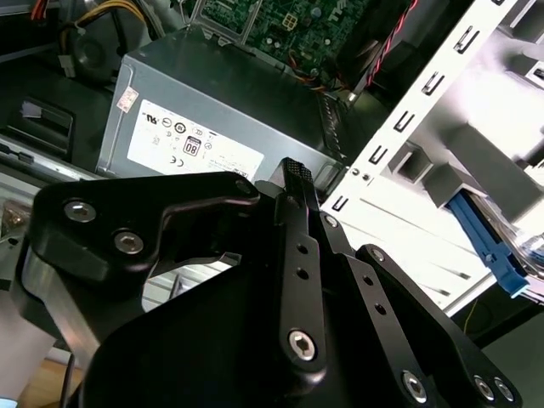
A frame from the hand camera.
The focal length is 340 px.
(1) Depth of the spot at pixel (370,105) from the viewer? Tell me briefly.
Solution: The depth is 24.6 centimetres.
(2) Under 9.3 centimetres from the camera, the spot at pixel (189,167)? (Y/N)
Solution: N
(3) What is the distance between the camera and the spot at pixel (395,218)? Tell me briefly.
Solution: That's 42.0 centimetres.
